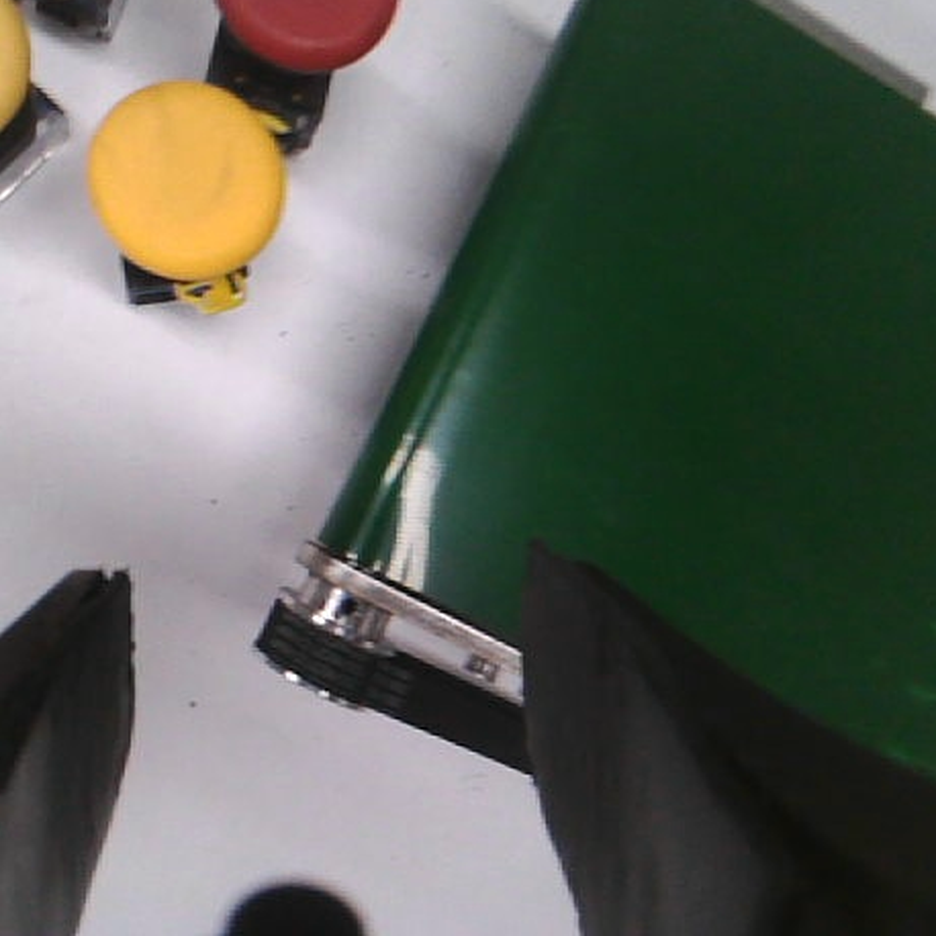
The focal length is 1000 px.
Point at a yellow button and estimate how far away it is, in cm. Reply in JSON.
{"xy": [186, 164], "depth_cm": 19.2}
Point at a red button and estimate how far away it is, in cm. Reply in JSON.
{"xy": [305, 11], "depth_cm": 19.7}
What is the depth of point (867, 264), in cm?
22.5
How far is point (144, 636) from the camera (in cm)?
26.3
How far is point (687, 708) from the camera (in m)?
0.08
